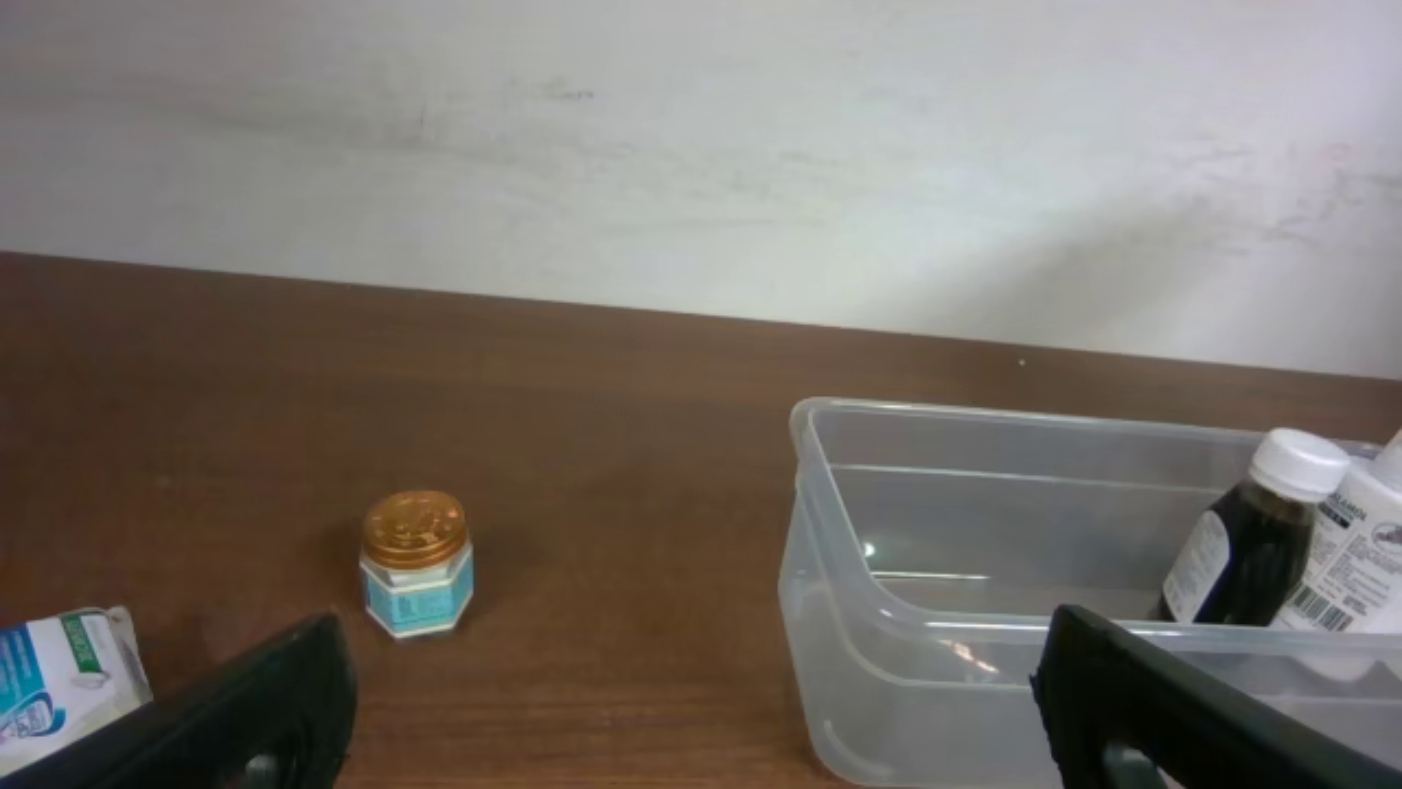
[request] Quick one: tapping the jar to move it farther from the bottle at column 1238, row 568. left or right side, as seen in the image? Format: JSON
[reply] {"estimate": "right"}
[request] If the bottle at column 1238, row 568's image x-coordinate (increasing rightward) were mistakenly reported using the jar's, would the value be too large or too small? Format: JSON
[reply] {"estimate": "too small"}
